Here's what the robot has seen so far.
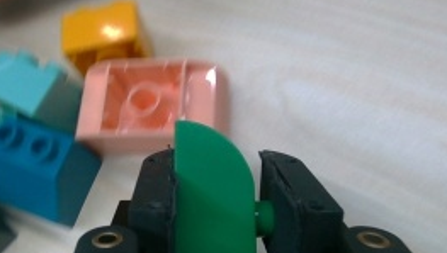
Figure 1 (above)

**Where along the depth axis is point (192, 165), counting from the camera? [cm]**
9cm

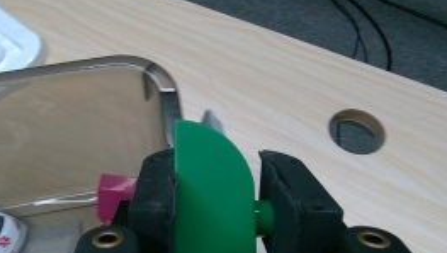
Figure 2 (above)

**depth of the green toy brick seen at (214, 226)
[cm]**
9cm

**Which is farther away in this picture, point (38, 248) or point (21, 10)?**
point (21, 10)

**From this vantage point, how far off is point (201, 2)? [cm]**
146cm

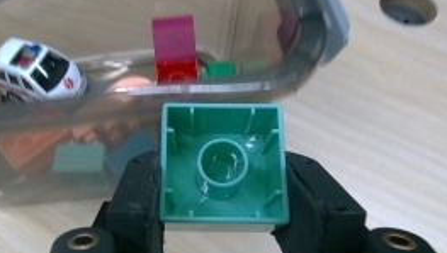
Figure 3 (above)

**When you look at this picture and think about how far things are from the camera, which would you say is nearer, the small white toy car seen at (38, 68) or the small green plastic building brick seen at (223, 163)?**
the small green plastic building brick

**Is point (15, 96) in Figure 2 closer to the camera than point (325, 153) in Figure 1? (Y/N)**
N

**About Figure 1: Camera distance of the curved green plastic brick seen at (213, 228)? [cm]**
8cm

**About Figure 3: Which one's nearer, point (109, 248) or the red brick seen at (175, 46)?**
point (109, 248)

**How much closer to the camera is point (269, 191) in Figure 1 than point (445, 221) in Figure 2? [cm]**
20cm

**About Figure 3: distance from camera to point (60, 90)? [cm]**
26cm

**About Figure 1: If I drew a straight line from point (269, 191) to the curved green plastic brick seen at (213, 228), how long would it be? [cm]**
2cm

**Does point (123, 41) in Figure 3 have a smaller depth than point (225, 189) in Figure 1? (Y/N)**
N

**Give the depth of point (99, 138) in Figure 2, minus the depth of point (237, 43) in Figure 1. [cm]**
8cm

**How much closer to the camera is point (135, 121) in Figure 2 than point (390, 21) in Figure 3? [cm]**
11cm

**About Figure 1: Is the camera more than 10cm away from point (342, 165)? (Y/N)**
Y

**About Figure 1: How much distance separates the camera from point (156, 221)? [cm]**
7cm

